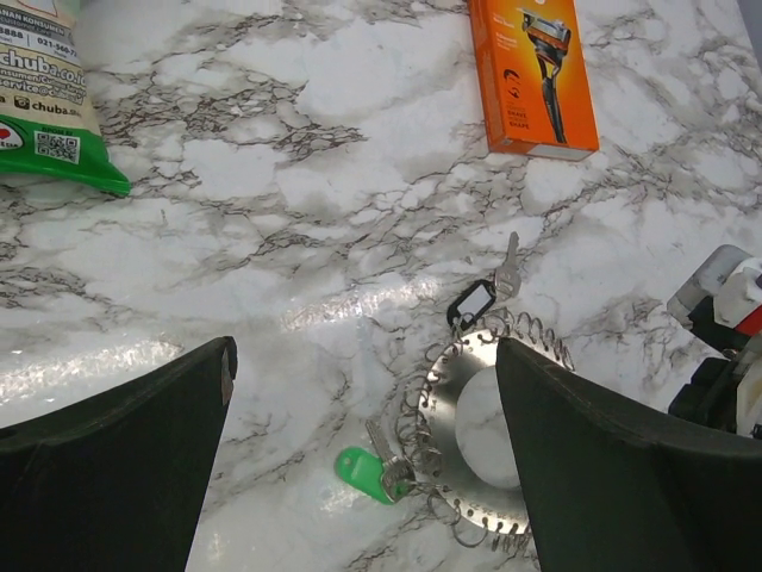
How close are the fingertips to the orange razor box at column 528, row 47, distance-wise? 35.7 centimeters from the fingertips.
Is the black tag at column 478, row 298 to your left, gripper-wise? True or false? false
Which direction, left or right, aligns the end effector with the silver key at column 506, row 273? Right for the silver key at column 506, row 273.
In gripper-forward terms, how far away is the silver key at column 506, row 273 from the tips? The silver key at column 506, row 273: 16.5 centimeters.
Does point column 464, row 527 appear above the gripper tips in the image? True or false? False.
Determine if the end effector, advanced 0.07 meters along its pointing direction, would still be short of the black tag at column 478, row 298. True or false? true
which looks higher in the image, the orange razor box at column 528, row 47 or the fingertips The orange razor box at column 528, row 47 is higher in the image.
